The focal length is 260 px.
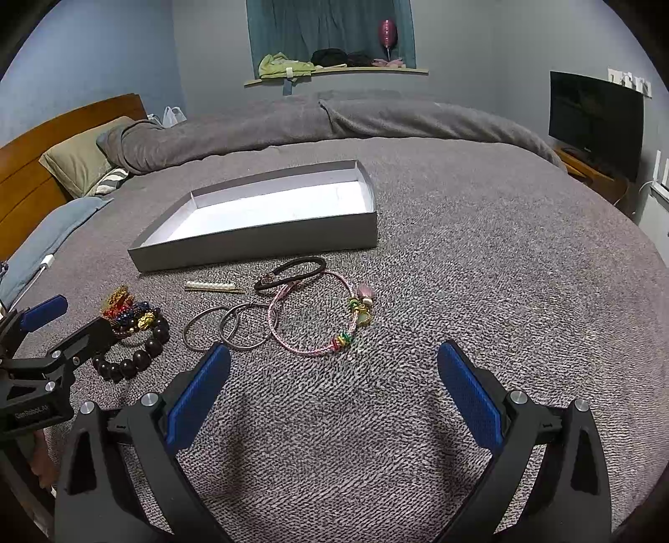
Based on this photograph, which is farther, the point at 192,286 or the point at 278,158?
the point at 278,158

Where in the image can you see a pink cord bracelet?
[317,317]

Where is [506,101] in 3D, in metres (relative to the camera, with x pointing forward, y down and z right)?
(1.456, -1.497, 1.510)

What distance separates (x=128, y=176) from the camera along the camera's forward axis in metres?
0.823

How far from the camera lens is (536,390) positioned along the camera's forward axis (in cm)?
10.7

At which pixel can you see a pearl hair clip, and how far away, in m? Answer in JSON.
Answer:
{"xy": [213, 286], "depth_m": 0.217}

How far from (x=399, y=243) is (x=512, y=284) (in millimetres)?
109

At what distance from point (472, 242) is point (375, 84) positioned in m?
2.236

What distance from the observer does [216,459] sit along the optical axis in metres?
0.103

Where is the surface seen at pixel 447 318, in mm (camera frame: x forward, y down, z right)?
(155, 29, 76)

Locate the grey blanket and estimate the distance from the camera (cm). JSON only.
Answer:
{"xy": [480, 259], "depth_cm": 20.1}

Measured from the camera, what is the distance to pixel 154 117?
1.359 m

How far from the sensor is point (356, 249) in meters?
0.235

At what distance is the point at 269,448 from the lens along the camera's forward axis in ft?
0.362

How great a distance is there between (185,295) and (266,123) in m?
0.711

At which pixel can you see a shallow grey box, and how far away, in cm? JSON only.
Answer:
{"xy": [259, 244], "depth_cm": 23.3}

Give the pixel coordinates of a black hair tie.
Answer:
(292,272)

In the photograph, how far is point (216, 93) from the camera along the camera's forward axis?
5.751 feet

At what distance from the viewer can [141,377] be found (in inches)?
5.44

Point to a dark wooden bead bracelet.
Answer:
(138, 356)

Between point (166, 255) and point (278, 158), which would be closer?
point (166, 255)

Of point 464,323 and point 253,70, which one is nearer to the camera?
point 464,323

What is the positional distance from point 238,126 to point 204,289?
75.3cm
